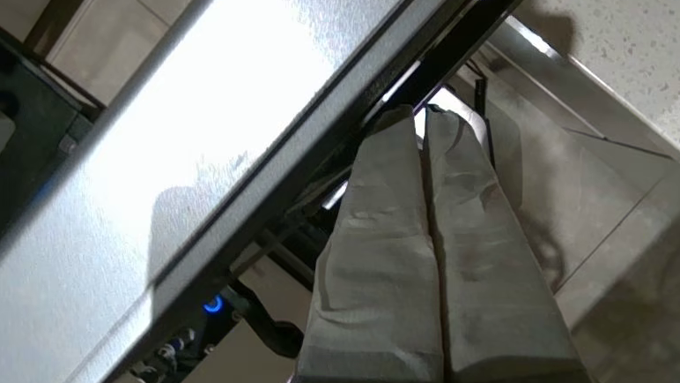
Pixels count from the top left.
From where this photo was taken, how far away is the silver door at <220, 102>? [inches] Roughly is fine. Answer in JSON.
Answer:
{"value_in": 4}
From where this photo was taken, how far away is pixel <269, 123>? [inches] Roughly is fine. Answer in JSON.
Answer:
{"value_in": 4}
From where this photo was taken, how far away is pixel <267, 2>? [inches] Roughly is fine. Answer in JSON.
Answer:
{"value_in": 4}
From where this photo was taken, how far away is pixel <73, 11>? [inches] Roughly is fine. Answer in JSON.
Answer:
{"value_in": 50}
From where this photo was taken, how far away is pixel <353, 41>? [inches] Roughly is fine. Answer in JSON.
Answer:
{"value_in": 3}
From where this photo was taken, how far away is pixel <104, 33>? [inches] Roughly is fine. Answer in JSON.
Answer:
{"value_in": 51}
